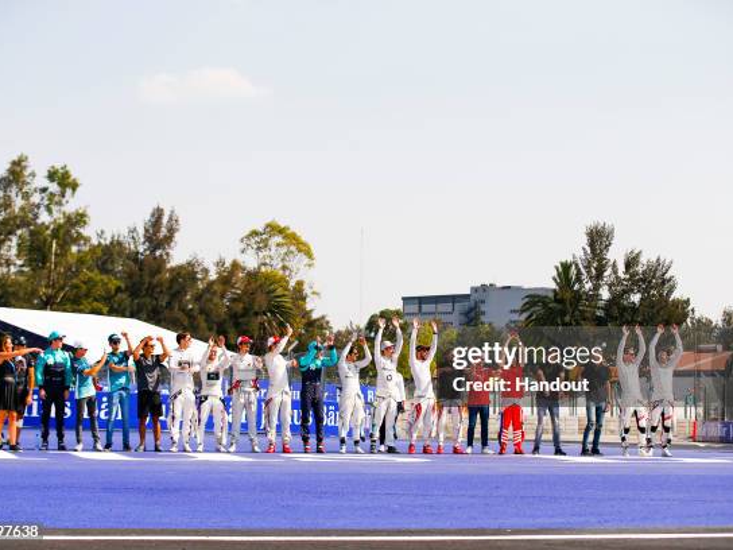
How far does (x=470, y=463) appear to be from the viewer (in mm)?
21942

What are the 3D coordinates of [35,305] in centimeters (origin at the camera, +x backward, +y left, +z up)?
(-7039, 1663, -152)

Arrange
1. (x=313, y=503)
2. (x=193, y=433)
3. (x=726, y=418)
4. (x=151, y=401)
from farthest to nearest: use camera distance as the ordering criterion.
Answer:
(x=726, y=418)
(x=193, y=433)
(x=151, y=401)
(x=313, y=503)

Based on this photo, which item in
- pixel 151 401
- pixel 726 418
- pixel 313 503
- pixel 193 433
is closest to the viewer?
pixel 313 503

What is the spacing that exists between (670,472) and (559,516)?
7575mm

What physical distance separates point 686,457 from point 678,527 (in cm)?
1376

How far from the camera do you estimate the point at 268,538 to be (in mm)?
10967

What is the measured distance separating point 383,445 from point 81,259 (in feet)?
153

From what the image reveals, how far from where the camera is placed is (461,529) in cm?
1199

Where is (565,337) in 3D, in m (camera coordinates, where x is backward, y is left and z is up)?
(-31.76, -4.50, -1.42)

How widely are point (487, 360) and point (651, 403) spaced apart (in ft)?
17.3

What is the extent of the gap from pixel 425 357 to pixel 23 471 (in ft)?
31.4

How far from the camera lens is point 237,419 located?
24.5m

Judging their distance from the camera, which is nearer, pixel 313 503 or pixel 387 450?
pixel 313 503

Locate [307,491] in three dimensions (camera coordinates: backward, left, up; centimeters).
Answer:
(-1546, 65, -239)

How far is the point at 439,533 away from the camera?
38.1 ft

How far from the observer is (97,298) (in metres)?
77.1

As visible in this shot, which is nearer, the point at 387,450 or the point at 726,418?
the point at 387,450

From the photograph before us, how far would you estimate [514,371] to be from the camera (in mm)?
26102

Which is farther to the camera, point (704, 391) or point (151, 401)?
point (704, 391)

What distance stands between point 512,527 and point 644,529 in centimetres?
114

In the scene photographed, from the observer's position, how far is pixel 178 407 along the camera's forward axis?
79.2 feet

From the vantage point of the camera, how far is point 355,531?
38.1 ft
